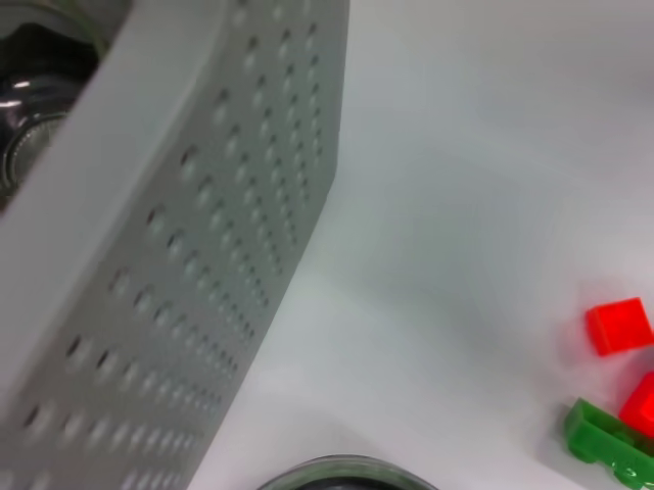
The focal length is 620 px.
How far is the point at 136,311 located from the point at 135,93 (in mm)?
42

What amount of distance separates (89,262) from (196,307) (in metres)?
0.07

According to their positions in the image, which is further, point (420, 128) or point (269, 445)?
point (420, 128)

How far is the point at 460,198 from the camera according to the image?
230mm

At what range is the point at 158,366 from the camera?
4.72 inches

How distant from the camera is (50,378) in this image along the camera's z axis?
8.1 centimetres

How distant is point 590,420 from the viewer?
19.5cm

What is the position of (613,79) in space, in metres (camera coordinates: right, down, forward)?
(0.113, -0.066, 0.243)

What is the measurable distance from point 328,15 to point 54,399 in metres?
0.10

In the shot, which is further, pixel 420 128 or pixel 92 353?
pixel 420 128

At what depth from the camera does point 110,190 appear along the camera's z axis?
2.57 inches

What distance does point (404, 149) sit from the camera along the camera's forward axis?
237 mm

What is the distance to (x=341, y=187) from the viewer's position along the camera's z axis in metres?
0.23

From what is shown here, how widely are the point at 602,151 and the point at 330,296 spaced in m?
0.12

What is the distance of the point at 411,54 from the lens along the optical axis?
0.820ft

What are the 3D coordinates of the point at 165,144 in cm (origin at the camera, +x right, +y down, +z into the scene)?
(-1.7, -1.1, 6.8)

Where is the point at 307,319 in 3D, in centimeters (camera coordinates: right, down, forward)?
(-0.5, 2.5, 21.8)

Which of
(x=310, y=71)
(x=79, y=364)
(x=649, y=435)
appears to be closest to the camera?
(x=79, y=364)

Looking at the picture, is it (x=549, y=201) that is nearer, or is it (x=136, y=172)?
(x=136, y=172)

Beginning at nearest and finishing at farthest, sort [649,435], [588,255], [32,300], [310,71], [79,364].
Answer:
1. [32,300]
2. [79,364]
3. [310,71]
4. [649,435]
5. [588,255]

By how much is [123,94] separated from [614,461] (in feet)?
0.60

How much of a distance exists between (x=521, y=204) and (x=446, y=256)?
0.113ft

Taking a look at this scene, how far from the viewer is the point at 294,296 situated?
220mm
